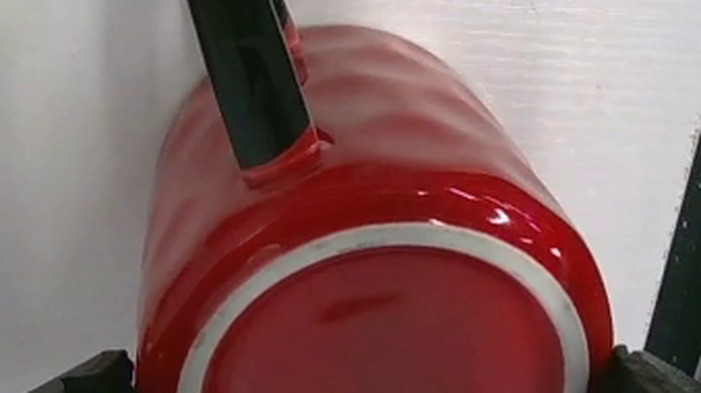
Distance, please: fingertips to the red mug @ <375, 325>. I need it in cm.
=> 3.0
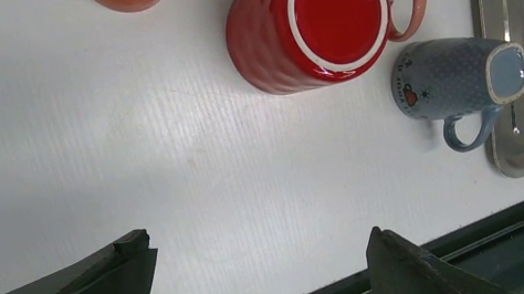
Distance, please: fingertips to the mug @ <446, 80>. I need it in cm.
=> 25.2
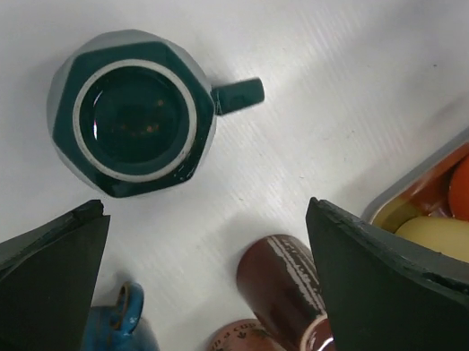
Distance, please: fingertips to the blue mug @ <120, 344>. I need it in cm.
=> 13.1
